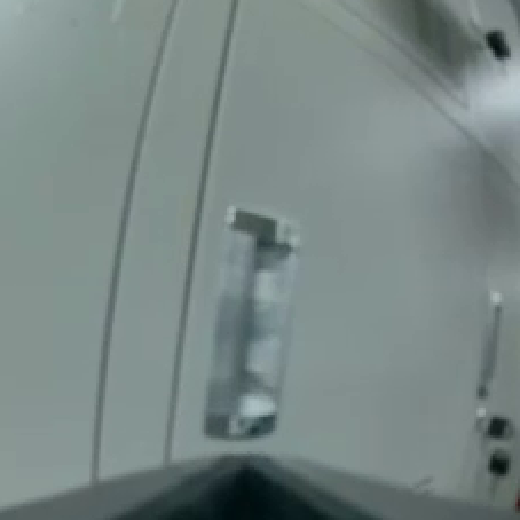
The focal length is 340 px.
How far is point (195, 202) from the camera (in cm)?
14.9
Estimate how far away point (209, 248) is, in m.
0.152
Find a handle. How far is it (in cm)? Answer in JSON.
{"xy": [260, 264], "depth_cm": 16.4}
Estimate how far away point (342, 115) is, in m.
0.196
